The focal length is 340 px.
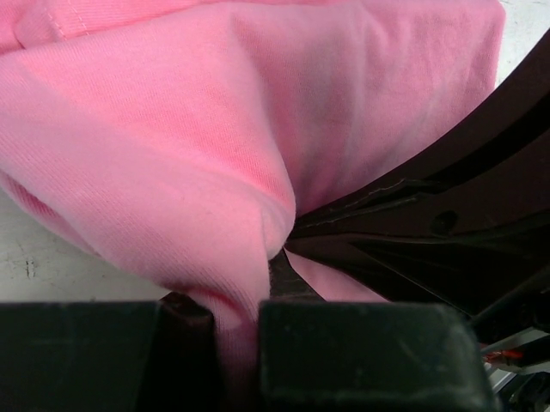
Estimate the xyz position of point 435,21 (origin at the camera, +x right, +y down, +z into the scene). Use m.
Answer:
(0.086, -0.097, 0.172)

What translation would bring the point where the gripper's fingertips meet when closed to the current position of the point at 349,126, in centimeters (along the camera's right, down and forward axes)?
(4.3, -5.5, 0.6)

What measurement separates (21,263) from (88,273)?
0.84 inches

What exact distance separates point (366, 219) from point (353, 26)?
3.57 inches

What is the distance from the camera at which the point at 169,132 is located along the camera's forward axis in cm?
10.4

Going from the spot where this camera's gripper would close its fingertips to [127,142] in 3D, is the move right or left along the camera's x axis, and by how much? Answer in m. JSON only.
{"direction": "left", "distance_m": 0.034}

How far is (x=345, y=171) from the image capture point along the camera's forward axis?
0.528 ft

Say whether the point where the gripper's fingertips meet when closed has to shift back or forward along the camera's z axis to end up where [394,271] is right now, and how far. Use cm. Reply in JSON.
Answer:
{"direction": "back", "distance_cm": 2.0}

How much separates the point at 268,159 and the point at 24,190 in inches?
3.02

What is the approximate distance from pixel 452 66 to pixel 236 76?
130 millimetres

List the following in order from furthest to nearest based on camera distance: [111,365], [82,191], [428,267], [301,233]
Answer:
[301,233], [428,267], [82,191], [111,365]

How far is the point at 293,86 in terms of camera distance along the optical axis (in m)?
0.136

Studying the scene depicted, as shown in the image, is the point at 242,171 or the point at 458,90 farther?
the point at 458,90

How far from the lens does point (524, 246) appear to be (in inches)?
3.45

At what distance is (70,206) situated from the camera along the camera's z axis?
0.081m

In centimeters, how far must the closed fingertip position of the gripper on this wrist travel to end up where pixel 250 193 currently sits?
4.1

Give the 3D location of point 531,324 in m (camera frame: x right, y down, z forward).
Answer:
(0.074, 0.033, 0.094)

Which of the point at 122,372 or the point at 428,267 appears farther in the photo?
the point at 428,267

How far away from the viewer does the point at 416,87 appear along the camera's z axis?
17.2 cm

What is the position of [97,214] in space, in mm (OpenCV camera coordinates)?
(-41, 1, 81)

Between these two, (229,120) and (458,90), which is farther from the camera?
(458,90)

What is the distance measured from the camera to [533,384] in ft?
1.176

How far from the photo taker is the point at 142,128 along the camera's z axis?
100mm

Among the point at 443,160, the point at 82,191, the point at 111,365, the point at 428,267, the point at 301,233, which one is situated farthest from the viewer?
the point at 301,233

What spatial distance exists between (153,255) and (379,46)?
0.142 meters

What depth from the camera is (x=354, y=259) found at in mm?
139

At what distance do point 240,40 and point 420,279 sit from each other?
0.358 feet
